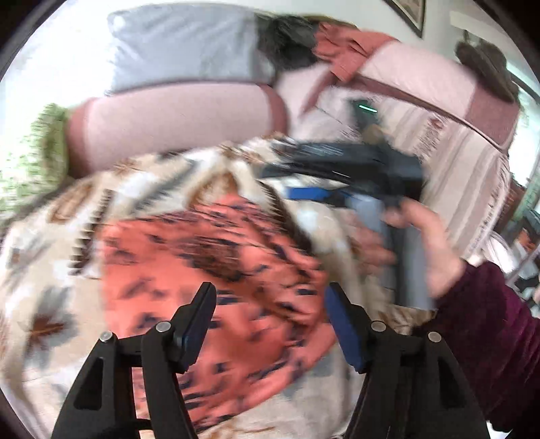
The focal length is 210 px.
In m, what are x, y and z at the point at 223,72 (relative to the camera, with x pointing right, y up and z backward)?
(-0.171, 0.600, -0.590)

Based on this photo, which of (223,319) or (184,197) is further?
(184,197)

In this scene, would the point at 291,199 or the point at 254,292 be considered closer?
the point at 254,292

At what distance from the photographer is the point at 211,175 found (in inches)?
18.54

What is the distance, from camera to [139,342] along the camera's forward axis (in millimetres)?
65

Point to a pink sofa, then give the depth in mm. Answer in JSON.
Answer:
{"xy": [175, 134], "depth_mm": 546}

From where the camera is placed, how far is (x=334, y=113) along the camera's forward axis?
684 millimetres

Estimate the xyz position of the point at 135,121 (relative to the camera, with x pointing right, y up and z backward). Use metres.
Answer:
(-0.401, 0.332, -0.458)

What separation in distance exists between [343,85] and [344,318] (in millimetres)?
895

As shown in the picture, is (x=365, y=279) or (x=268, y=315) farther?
(x=365, y=279)

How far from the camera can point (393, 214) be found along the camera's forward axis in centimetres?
16.1

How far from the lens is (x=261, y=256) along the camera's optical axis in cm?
24.3

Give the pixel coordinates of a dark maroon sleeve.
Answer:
(489, 320)

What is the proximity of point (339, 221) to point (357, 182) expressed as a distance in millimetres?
185

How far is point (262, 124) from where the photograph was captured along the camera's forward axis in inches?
27.54

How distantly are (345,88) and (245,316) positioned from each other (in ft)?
2.862

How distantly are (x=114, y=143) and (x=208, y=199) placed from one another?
38.5 centimetres

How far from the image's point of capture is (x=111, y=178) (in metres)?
0.417

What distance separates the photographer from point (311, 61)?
65.6 cm
